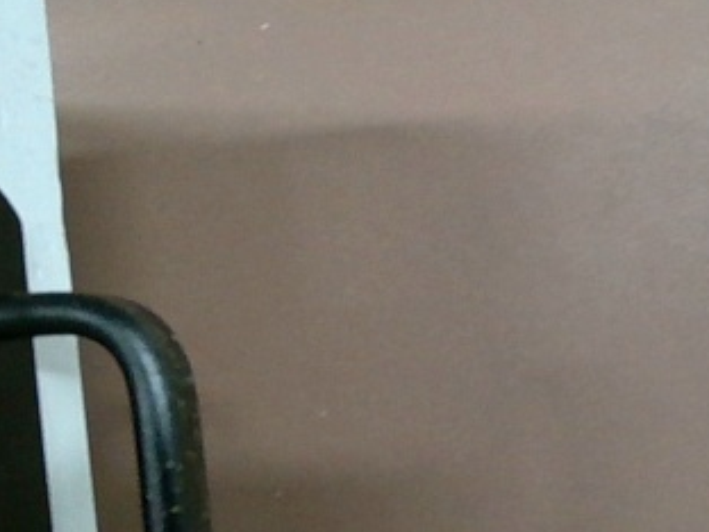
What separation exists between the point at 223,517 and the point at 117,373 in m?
0.059

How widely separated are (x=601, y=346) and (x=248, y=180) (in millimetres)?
128

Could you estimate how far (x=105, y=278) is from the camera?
307mm

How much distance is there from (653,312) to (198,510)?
0.182 m

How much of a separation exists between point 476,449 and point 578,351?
0.046 m

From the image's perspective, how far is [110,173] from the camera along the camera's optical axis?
309mm

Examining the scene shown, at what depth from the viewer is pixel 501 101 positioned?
0.289 metres

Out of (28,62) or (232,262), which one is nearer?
(28,62)

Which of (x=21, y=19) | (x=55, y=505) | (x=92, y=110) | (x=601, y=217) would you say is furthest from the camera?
(x=92, y=110)

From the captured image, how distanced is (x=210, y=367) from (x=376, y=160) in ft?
0.286

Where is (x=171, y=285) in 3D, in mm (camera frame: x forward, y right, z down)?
(303, -59, 7)

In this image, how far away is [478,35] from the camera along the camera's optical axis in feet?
0.958

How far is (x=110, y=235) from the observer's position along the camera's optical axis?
1.010 ft

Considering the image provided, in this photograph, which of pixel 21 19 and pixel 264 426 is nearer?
pixel 21 19

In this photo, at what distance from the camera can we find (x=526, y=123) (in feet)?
0.944

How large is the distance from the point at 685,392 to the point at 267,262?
144 mm

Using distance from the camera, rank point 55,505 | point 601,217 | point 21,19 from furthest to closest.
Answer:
point 601,217, point 21,19, point 55,505

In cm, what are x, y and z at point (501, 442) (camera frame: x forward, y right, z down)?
(28.2, 4.8, 5.7)

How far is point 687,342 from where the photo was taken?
0.274 meters

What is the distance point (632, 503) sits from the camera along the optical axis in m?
0.274

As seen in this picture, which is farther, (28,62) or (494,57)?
(494,57)

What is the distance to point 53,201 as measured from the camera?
0.194m

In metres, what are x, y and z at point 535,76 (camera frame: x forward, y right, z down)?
(0.288, 0.060, -0.063)
